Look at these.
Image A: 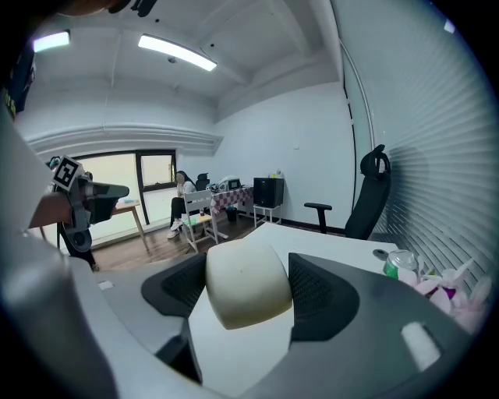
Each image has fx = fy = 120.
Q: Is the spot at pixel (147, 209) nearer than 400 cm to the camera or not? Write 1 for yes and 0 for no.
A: 1
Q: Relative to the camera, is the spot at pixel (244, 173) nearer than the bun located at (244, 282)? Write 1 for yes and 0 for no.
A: 0
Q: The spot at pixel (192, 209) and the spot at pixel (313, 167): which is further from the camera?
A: spot at pixel (313, 167)
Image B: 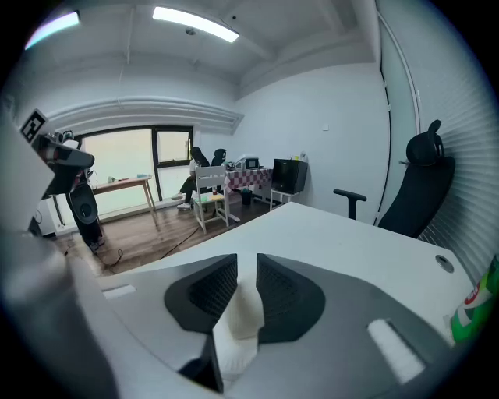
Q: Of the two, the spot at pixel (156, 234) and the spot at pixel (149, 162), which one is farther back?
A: spot at pixel (149, 162)
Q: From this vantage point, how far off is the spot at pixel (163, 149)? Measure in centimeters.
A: 226
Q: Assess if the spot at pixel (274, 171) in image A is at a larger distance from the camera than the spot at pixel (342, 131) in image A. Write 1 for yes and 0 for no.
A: 1
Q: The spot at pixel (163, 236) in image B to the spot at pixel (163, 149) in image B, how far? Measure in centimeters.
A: 203
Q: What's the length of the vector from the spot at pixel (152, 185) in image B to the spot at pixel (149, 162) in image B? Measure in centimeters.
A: 51
